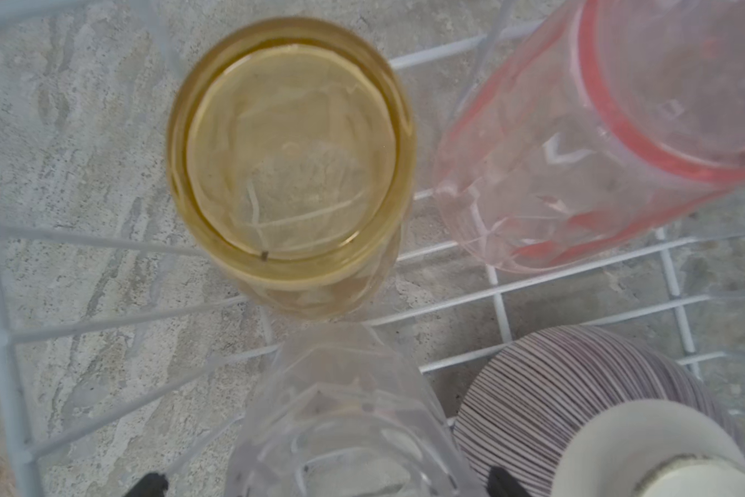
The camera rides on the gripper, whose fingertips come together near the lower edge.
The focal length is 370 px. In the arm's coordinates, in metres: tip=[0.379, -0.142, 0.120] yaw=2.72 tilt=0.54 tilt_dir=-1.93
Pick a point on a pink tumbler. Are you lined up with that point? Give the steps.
Pink tumbler: at (683, 79)
Where the gripper would land: (314, 495)
Error right in the picture: about 0.091 m
Error up in the picture: about 0.096 m
Picture right, in the arm's axes = (cos(yaw), sin(yaw)) = (cos(2.72), sin(2.72)) = (-0.912, 0.409)
Picture up, in the arm's axes = (-sin(yaw), cos(yaw)) = (-0.409, -0.912)
Move = error right * picture right + error up * picture up = 0.091 * (-0.912, 0.409) + 0.096 * (-0.409, -0.912) = (-0.122, -0.050) m
Goal = tip + move = (0.379, -0.142) + (-0.122, -0.050) = (0.257, -0.192) m
Length of the move = sqrt((-0.122)^2 + (-0.050)^2) = 0.132 m
Lined up (within 0.02 m)? 0.132 >= 0.02, so no
